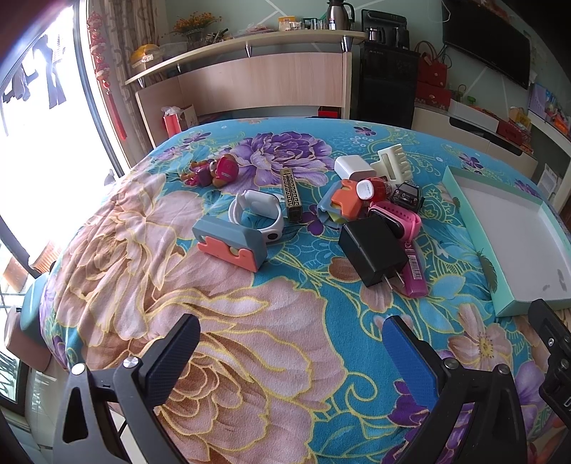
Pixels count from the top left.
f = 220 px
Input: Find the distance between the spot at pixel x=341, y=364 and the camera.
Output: 13.5 cm
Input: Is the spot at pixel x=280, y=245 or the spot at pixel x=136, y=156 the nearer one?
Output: the spot at pixel x=280, y=245
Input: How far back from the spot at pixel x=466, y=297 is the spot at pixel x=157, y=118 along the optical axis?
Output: 91.9 cm
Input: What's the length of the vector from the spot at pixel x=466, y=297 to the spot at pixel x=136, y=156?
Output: 174.1 cm
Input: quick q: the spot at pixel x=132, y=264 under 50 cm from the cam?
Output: yes
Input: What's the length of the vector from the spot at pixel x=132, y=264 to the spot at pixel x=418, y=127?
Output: 153.4 cm
